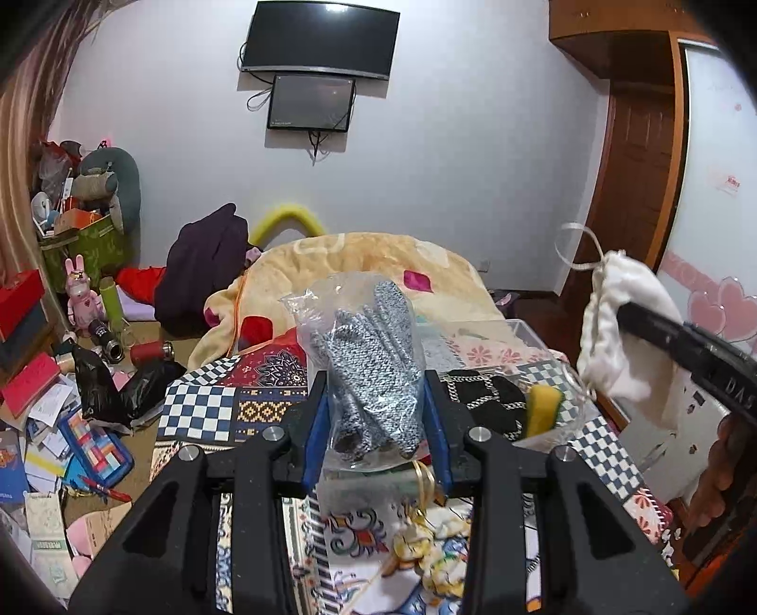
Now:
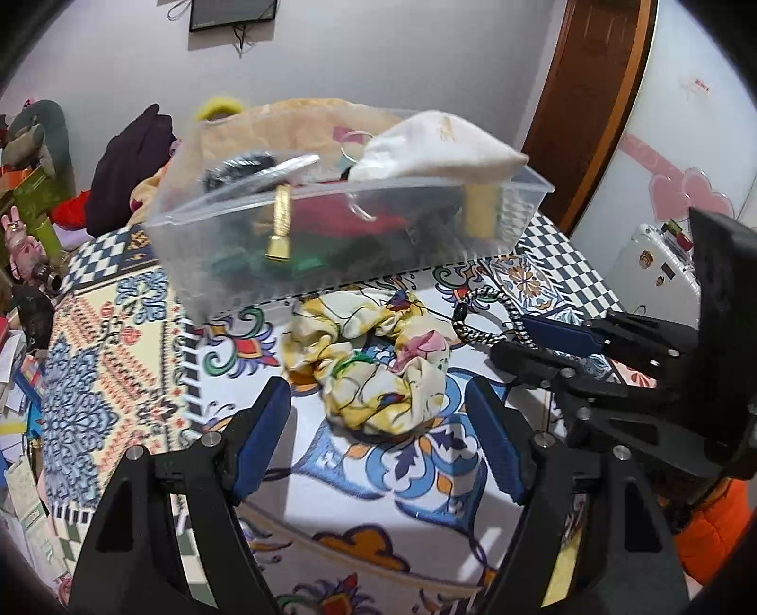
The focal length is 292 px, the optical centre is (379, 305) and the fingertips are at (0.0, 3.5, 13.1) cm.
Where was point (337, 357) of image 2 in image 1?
[433, 555]
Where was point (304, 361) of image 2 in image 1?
[412, 556]
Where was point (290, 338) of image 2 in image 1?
[403, 541]
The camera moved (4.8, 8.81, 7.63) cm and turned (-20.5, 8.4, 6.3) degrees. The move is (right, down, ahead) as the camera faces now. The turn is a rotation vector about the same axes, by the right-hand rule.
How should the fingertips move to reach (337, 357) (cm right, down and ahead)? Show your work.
Match in image 1: (433, 555)
Lens distortion: too large to triangulate
Depth ~ 12.8 cm
Right of the camera = (x - centre x) * depth / focal length = (337 - 379) * 12.8 / 292 = -1.8 cm
Down from the camera = (y - centre y) * depth / focal length = (357 - 305) * 12.8 / 292 = 2.3 cm
From the fingertips = (right, down, depth) - fingertips = (-1.8, 2.3, 12.8) - (0.0, 3.5, 13.1) = (-1.8, -1.2, -0.3) cm
Between the fingers? maybe
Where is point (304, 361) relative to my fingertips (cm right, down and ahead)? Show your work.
Match in image 1: (412, 556)
Lens distortion: too large to triangulate
Depth ~ 13.0 cm
Right of the camera = (x - centre x) * depth / focal length = (304 - 379) * 13.0 / 292 = -3.3 cm
Down from the camera = (y - centre y) * depth / focal length = (361 - 305) * 13.0 / 292 = 2.5 cm
From the fingertips = (right, down, depth) - fingertips = (-3.3, 2.5, 13.0) - (0.0, 3.5, 13.1) = (-3.3, -1.0, -0.1) cm
Between the fingers? maybe
